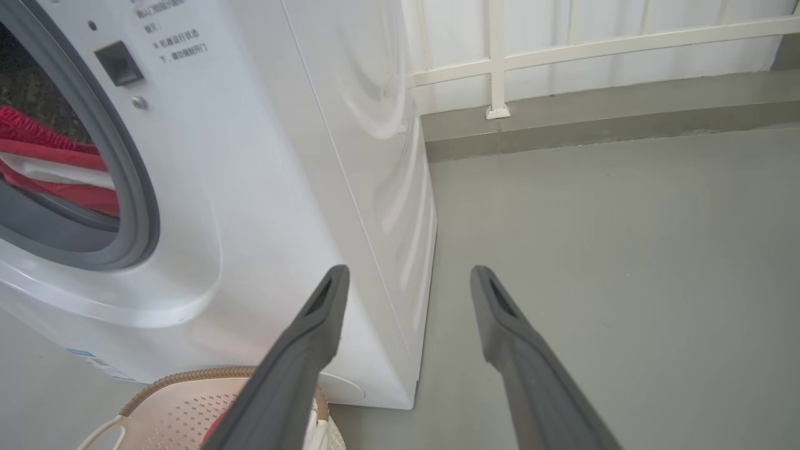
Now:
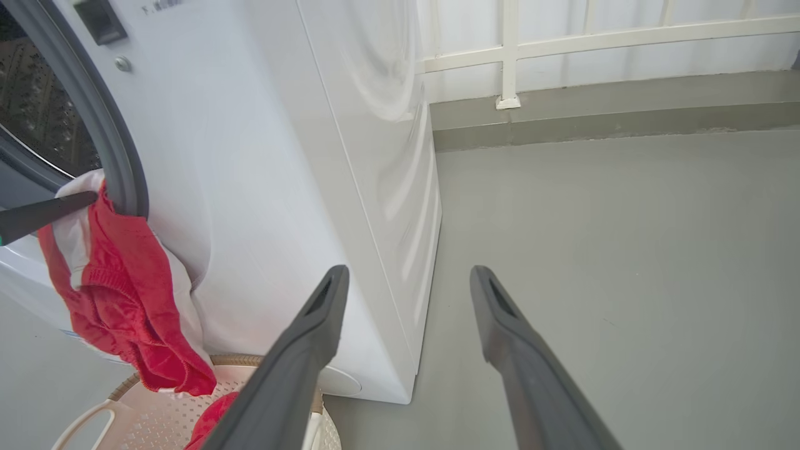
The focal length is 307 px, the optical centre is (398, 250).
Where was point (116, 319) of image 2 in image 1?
moved
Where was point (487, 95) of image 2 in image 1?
[477, 105]
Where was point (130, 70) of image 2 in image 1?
[145, 107]
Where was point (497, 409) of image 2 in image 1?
[497, 410]
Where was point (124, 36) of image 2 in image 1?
[140, 78]
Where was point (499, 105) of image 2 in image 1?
[488, 115]
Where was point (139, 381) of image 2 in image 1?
[148, 396]
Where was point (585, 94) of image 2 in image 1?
[572, 101]
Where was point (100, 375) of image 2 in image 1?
[107, 393]
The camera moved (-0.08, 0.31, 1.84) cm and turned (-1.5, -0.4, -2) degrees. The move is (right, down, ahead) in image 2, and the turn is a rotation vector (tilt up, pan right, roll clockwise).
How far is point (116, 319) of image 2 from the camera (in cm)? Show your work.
Match in image 1: it moved, so can't triangulate
Depth ≈ 29.4 cm
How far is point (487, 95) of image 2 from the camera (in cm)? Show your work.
Match in image 1: (477, 105)
Lens distortion: small
Without the rotation = (477, 105) rotated by (1.5, 0.4, 2) degrees = (486, 98)
Disparity in y = 98 - 95 = 3 px, too small to triangulate
Depth ≈ 109.6 cm
